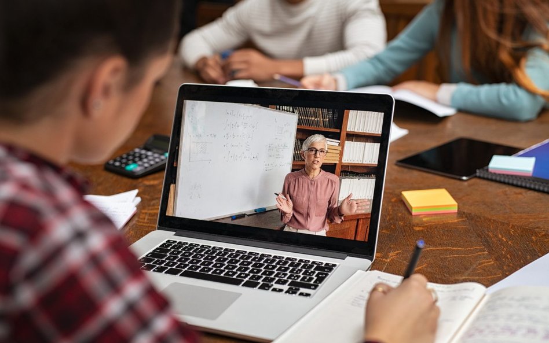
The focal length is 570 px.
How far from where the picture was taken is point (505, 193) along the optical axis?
101cm

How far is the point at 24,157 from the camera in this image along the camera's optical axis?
1.30 feet

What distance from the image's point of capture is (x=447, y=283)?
717 mm

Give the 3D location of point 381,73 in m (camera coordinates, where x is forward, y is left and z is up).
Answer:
(1.88, -0.36, 0.33)

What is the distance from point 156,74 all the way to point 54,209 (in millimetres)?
181

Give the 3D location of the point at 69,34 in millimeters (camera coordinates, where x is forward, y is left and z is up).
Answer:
(376, 136, 91)

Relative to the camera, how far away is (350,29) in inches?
84.8

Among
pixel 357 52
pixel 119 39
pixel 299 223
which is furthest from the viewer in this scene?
pixel 357 52

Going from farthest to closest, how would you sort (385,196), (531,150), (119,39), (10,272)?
1. (531,150)
2. (385,196)
3. (119,39)
4. (10,272)

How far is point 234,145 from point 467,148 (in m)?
0.63

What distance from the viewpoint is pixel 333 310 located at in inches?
24.0

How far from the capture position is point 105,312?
365 millimetres

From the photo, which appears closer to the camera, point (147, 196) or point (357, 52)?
point (147, 196)

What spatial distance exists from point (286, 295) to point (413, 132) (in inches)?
32.3

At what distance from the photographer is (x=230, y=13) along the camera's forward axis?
2.31 m

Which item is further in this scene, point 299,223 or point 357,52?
point 357,52

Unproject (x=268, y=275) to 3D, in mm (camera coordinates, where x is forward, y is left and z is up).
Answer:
(700, 7, -129)

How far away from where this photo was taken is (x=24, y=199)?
13.9 inches

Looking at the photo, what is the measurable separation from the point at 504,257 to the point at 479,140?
1.85 ft

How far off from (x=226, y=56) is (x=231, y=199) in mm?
1411

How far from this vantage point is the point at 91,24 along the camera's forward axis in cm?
38

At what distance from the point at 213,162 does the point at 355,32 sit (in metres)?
1.45
